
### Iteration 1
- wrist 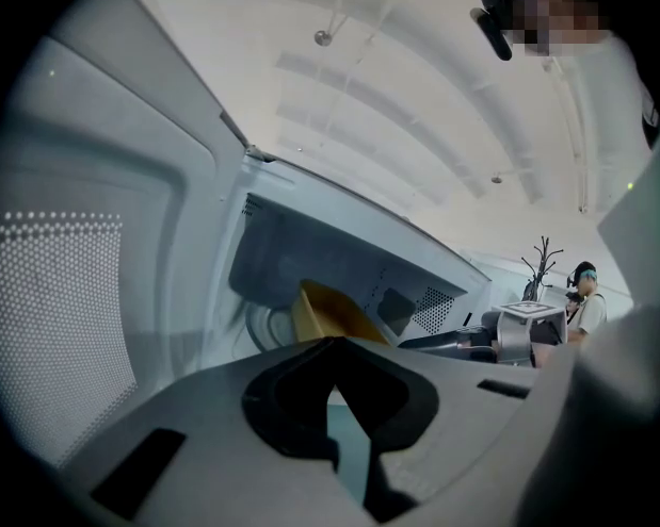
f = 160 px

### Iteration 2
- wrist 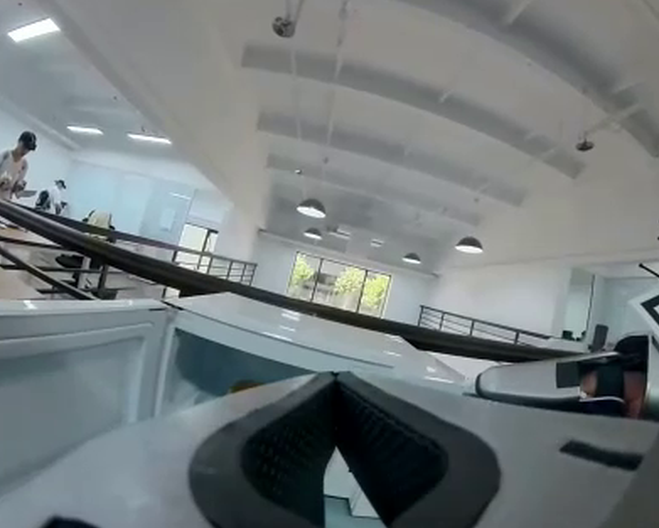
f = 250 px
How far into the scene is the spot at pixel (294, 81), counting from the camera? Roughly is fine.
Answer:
315cm
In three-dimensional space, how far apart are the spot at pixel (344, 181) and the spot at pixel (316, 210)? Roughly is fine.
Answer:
139cm
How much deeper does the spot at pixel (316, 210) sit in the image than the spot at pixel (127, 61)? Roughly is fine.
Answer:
302cm
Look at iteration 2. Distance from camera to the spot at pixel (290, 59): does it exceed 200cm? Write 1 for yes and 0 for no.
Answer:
1
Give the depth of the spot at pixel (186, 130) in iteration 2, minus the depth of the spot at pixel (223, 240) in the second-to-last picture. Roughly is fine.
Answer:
250cm
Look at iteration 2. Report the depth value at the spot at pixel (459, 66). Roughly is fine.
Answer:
236cm
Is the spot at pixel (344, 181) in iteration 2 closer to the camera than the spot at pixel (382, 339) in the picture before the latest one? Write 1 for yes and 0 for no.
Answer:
0
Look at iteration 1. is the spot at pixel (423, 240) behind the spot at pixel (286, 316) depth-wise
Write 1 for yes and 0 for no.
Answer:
0
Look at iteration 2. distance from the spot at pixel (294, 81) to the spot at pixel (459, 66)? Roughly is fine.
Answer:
224cm
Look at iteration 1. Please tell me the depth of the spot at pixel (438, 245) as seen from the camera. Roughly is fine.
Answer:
15cm
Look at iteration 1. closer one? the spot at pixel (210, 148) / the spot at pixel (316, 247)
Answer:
the spot at pixel (210, 148)
